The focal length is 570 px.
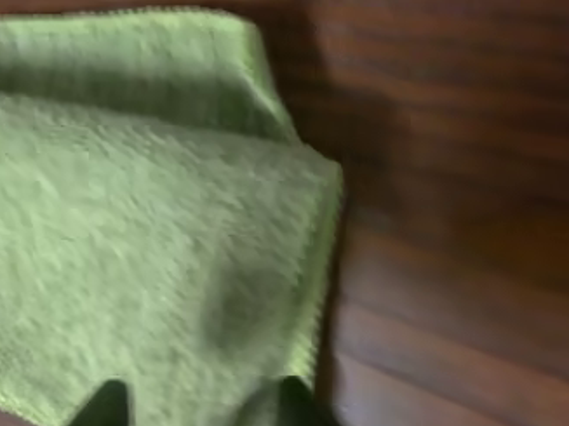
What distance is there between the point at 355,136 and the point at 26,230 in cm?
8.7

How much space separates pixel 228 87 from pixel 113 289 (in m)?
0.057

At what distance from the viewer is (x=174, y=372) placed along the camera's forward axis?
124mm

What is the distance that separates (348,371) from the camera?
0.461 feet

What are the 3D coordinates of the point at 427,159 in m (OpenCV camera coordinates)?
(0.031, -0.012, 0.130)

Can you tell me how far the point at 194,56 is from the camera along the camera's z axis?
0.460ft

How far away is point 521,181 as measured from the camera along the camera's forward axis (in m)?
0.126

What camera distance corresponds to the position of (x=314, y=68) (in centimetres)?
13.5

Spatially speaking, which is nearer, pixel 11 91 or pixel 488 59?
pixel 488 59

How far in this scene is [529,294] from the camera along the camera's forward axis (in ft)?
0.420

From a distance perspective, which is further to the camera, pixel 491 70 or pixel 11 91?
pixel 11 91

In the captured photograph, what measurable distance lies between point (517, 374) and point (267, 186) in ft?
0.224

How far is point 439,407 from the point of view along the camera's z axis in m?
0.136

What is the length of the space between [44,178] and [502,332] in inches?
4.41

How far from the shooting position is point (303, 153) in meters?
0.117

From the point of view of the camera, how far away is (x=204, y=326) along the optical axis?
0.399 feet

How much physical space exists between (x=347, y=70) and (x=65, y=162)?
0.070 meters

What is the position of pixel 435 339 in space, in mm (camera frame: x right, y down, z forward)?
(33, 29, 134)

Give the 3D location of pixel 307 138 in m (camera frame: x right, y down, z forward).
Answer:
(0.005, -0.018, 0.137)

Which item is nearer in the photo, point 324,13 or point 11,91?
point 324,13

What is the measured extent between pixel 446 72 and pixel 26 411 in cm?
13.8
